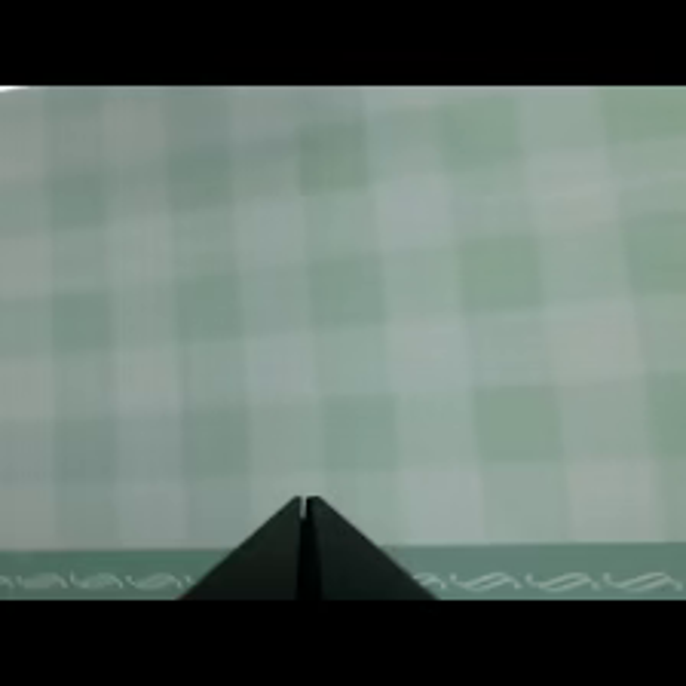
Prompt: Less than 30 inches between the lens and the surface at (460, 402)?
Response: yes

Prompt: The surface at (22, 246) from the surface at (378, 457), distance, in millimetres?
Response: about 263 millimetres

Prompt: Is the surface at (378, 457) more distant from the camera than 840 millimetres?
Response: no

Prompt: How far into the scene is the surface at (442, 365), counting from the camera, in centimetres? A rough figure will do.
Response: about 37 centimetres

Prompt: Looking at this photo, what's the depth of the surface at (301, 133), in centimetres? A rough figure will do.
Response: about 41 centimetres

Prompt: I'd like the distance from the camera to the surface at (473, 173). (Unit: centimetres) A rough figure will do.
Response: about 38 centimetres

